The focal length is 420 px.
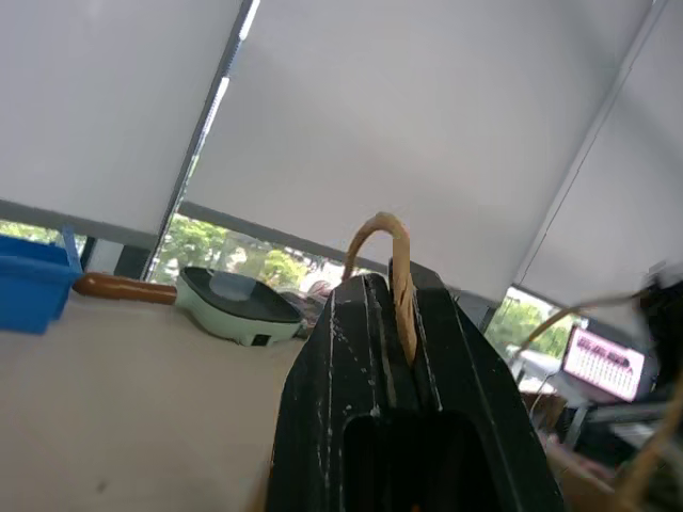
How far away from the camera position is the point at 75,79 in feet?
2.026

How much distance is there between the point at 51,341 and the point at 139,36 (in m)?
0.488

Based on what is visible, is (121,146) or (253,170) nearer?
(121,146)

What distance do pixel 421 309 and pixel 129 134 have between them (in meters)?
0.750

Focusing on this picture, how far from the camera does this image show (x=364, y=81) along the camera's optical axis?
959 millimetres

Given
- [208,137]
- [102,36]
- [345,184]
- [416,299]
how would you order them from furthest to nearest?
[345,184] → [208,137] → [102,36] → [416,299]

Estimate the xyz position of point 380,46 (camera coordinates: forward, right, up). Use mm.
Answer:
(951, 85, 479)

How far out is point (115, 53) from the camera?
0.639 metres

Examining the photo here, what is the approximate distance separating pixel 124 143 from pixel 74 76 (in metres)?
0.115

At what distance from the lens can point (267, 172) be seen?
2.971 feet

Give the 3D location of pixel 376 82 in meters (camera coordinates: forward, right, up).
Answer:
(0.977, 0.078, 0.407)

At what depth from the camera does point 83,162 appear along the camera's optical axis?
66.1cm

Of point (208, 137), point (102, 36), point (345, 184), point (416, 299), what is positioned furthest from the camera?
point (345, 184)

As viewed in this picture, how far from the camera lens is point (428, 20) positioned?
0.994 meters

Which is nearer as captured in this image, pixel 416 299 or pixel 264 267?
pixel 416 299

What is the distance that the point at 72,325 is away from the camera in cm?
46.3

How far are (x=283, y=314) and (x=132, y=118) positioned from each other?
40.3 centimetres

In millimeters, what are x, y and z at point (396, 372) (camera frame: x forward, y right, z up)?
(61, 8, -17)

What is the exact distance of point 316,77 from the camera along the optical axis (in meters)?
0.891

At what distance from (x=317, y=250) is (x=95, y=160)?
20.52 inches

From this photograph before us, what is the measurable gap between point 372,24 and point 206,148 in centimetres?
45.8

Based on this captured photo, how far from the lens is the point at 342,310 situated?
7.0 centimetres

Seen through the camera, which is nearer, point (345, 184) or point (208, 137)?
point (208, 137)
